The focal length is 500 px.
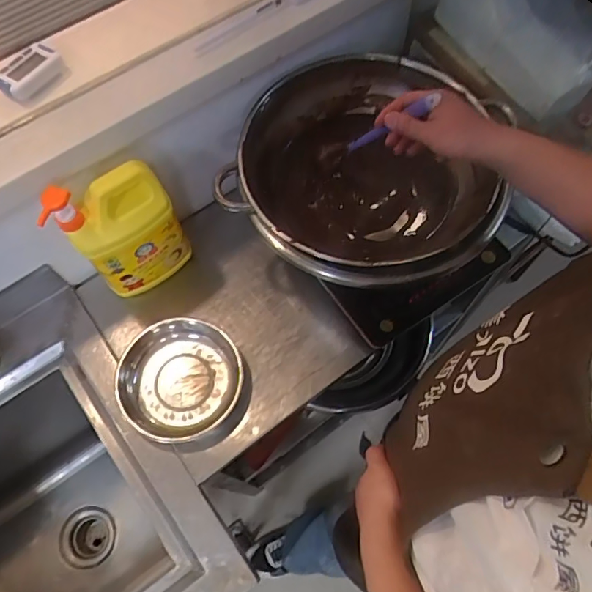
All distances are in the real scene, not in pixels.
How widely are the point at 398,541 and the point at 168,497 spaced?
35.6cm

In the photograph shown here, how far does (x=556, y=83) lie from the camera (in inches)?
28.25

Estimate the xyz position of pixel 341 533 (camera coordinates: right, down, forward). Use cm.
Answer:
(7.3, 37.9, 79.7)

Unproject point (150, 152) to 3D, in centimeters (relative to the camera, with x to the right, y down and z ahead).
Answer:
(-20.9, -20.5, 71.7)

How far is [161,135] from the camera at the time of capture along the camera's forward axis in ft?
2.29

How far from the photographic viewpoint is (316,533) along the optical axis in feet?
3.57

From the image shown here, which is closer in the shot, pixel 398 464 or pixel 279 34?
pixel 398 464

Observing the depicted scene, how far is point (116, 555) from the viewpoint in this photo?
1006 millimetres

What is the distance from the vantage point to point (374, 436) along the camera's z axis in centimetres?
141.5

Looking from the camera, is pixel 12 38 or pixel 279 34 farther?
pixel 12 38

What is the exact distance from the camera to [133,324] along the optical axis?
0.83m

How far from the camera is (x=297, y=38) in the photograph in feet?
2.24

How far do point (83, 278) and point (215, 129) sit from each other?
32.4cm

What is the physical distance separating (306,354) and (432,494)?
15.84 inches

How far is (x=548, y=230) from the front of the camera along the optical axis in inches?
33.66

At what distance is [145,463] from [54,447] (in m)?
0.40

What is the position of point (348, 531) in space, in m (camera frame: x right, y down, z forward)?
(0.084, 0.376, 0.797)

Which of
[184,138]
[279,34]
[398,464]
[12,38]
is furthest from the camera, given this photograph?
[12,38]

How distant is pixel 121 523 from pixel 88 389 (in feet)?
1.29

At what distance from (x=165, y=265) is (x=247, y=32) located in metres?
0.35

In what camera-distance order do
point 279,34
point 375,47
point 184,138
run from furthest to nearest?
point 375,47, point 184,138, point 279,34

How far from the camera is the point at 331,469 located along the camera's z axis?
56.71 inches

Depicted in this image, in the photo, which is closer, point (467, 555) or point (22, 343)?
point (467, 555)
